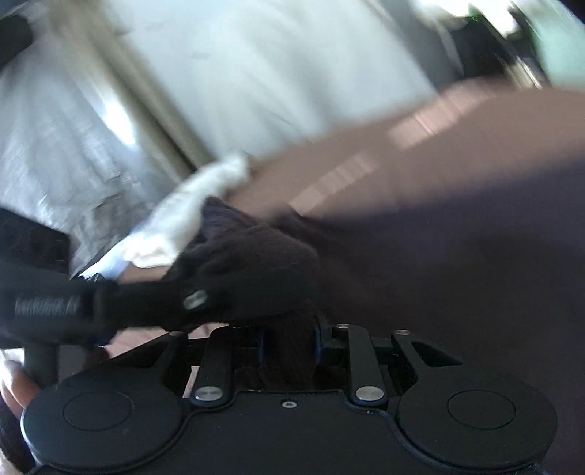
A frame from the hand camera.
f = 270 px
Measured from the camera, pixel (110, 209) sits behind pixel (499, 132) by 72.2 cm.
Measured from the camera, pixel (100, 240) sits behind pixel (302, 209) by 51.7 cm.
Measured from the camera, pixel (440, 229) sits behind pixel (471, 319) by 8.2 cm.
